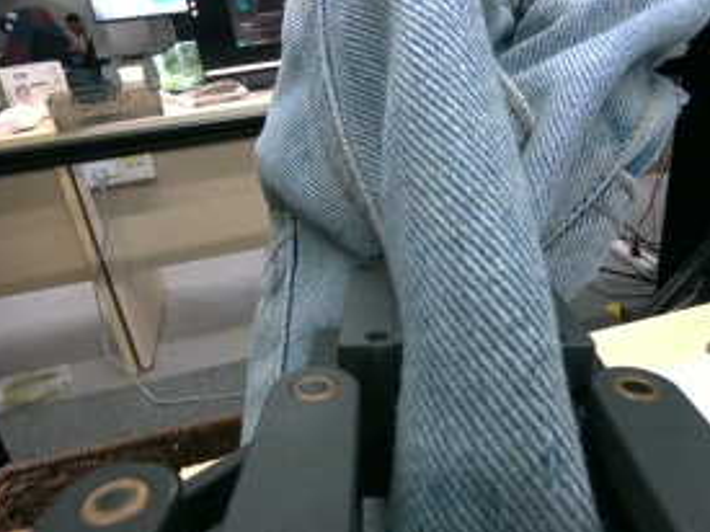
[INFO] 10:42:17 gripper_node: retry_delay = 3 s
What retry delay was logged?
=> 3 s
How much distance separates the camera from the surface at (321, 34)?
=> 10.3 cm.
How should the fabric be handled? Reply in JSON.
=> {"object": "blue denim", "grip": "firm pinch on a thick fold", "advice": "lift slowly and keep loose folds from snagging"}
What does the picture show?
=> A dark gripper holds a bunched piece of light blue denim in an office with desks and screens in the background.
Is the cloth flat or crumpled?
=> It is crumpled and hanging in folds.
